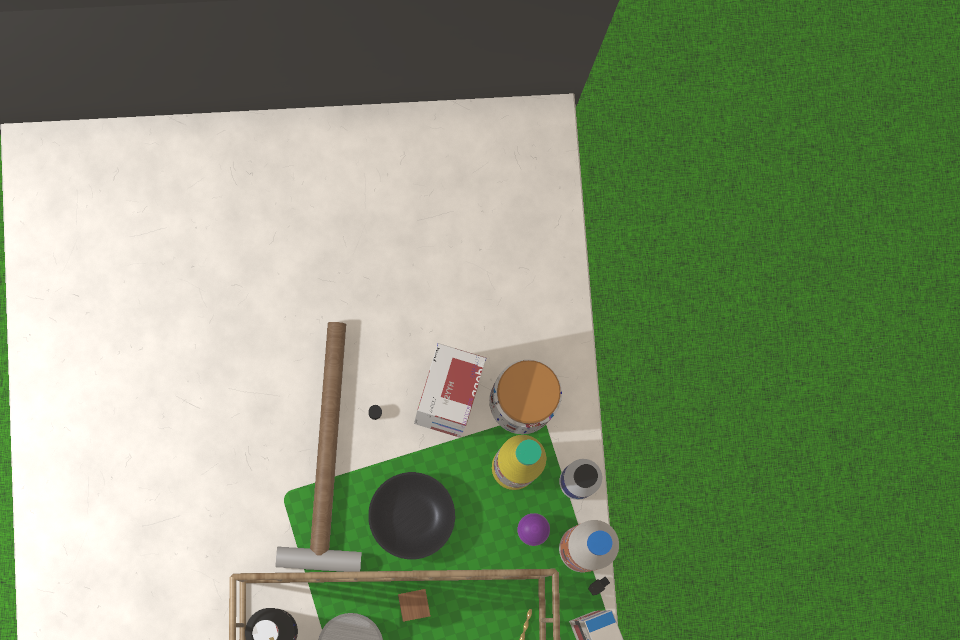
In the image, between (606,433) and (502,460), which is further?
(606,433)

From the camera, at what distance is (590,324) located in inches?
99.16

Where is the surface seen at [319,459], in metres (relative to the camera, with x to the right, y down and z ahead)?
(-0.211, 0.183, 2.446)

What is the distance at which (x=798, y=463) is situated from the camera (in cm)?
314.8

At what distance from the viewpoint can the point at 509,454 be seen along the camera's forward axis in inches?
91.11

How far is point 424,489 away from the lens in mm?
2459

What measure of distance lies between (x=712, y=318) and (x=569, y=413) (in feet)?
2.449

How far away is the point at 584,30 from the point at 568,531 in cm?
64.7

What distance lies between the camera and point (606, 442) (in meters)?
3.134

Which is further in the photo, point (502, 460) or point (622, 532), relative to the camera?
point (622, 532)

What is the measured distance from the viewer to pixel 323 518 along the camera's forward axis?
243.0 cm

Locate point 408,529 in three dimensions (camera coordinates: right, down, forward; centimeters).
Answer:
(-9.4, 27.7, 245.6)

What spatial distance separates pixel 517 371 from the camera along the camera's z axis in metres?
2.385

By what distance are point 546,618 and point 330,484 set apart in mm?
333

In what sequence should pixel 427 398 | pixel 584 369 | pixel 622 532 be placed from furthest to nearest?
1. pixel 622 532
2. pixel 584 369
3. pixel 427 398

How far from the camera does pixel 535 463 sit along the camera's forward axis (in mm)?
2301

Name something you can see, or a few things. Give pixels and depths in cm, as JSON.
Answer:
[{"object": "jar", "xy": [525, 396], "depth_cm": 238.1}, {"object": "ball", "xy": [533, 529], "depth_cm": 242.7}]

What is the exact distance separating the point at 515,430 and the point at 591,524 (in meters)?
0.188
